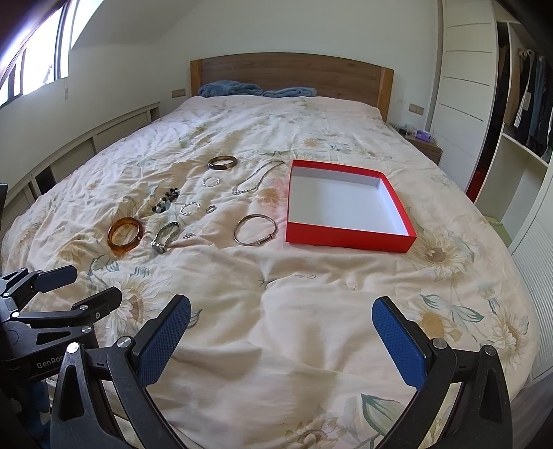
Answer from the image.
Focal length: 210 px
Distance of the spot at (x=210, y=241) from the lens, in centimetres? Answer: ~30.1 cm
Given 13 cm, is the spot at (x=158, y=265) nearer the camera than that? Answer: No
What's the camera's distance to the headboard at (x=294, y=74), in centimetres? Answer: ~144.6 cm
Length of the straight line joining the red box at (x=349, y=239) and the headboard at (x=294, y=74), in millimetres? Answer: ~1803 mm
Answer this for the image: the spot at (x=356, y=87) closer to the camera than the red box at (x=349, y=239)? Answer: No
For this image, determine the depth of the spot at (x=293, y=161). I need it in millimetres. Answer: ~423 mm
